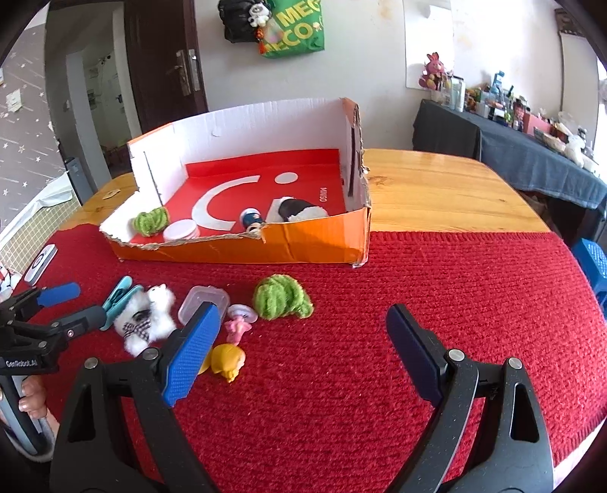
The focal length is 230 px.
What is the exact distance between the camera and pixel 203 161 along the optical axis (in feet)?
1.14

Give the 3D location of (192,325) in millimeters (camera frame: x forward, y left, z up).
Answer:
(86, 45, -35)

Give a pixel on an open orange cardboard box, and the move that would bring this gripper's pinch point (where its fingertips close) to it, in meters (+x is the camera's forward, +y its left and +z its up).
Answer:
(304, 250), offset (0.047, -0.001, 0.030)

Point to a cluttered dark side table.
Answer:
[531, 152]

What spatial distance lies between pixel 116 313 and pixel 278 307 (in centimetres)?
15.3

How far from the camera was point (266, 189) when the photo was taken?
30.3cm

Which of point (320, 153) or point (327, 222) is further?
point (320, 153)

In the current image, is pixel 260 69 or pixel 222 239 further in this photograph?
pixel 260 69

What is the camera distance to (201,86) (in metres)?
0.91

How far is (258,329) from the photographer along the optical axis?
15.1 centimetres

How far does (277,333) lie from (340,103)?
0.29 m

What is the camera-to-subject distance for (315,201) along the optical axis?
0.27m

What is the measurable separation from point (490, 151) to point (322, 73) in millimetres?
948

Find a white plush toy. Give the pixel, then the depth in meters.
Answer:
(146, 322), 0.137 meters

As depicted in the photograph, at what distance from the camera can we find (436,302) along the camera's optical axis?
0.15 metres

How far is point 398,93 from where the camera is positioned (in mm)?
1035

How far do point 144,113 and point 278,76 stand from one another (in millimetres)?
966

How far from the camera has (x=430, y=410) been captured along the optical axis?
0.09 metres

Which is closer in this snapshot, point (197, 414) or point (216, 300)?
point (197, 414)

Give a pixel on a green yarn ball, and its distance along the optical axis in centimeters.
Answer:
[281, 298], 14.5 centimeters

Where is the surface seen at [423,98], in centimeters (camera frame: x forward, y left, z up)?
(101.7, -69.2, 81.5)
